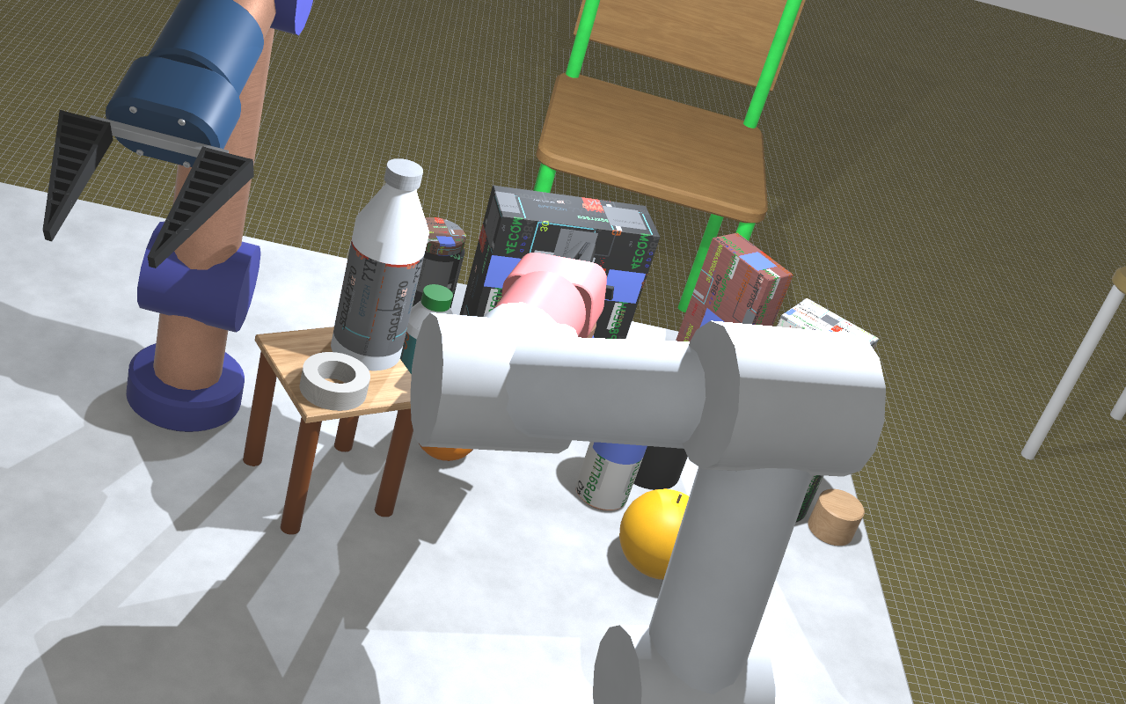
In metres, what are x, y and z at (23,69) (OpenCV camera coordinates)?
(-1.260, -0.660, 3.281)

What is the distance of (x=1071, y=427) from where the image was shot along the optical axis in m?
3.149

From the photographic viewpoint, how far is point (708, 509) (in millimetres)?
930

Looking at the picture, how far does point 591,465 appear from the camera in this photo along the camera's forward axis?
1342 millimetres

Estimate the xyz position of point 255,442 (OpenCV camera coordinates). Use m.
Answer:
(-0.278, 0.082, 1.272)

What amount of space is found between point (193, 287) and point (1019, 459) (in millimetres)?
2193

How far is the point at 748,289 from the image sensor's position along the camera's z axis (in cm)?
147.0

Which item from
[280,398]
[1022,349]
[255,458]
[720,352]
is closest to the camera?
[720,352]

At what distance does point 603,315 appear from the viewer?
1.453m

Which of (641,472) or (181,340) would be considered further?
(641,472)

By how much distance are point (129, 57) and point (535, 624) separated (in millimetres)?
2667

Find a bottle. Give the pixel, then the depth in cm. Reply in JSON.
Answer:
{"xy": [383, 270], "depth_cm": 116.4}

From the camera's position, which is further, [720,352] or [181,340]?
[181,340]

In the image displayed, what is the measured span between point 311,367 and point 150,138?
27.3 centimetres

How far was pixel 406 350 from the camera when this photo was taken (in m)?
1.420

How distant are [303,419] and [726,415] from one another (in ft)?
1.377

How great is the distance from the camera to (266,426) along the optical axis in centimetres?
126.8

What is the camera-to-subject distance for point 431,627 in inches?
46.35
